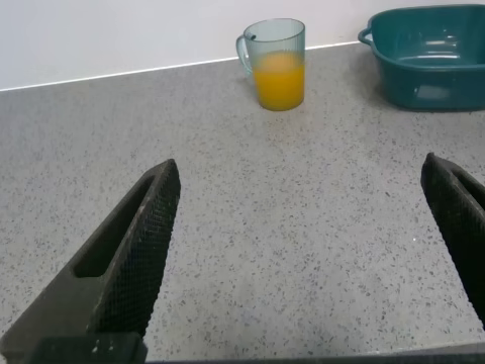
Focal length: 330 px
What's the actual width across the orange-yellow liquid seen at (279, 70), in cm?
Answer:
That'd be about 7.0 cm.
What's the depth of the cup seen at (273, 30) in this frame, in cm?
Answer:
47.6 cm from the camera.
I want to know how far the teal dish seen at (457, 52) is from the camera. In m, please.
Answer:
Roughly 0.526 m from the viewpoint.
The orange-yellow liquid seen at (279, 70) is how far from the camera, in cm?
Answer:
Depth: 44.2 cm.
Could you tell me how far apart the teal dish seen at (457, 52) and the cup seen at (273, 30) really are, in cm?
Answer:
About 30.3 cm, straight-line.
